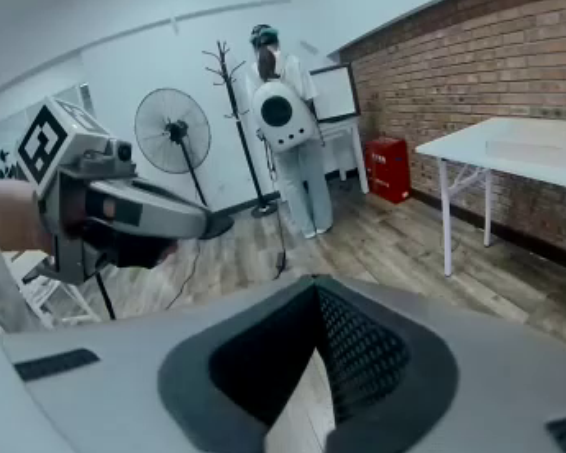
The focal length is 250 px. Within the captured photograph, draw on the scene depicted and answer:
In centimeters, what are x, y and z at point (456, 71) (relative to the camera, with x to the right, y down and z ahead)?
(102.1, -86.1, 104.1)

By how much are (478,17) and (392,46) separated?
796 millimetres

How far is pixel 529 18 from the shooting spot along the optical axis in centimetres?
50.8

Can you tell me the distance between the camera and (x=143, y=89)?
83.69 inches

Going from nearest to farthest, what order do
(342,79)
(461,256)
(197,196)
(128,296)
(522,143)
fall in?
(522,143) → (461,256) → (342,79) → (128,296) → (197,196)

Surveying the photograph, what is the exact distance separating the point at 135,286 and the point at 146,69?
2.05 meters

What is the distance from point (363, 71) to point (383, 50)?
39.9 cm

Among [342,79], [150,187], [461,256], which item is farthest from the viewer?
[342,79]

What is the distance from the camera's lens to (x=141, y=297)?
1.94 meters

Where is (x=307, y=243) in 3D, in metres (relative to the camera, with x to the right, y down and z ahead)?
(0.191, 0.139, 1.990)

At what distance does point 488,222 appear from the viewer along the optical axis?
119.3 cm

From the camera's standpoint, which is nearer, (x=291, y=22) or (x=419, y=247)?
(x=419, y=247)

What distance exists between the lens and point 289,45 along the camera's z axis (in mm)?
2197

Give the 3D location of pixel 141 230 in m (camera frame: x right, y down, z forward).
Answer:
(-0.125, 0.008, 0.213)

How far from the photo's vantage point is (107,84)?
2031mm

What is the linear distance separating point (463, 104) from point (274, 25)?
6.902ft

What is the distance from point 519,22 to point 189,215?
1.47 metres

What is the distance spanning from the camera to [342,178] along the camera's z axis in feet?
9.60

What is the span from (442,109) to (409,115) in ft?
1.17

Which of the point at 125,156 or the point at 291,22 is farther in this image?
the point at 291,22

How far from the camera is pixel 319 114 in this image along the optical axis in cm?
194.8

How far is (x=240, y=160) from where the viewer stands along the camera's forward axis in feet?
8.60

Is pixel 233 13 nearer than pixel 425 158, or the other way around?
pixel 425 158
